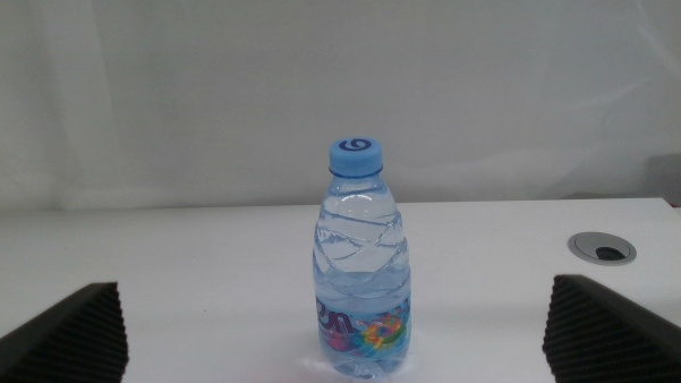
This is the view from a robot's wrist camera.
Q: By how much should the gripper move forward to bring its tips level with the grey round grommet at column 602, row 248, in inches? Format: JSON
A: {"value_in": 13.1}
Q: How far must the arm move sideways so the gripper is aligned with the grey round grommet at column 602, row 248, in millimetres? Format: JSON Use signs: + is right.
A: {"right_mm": 259}
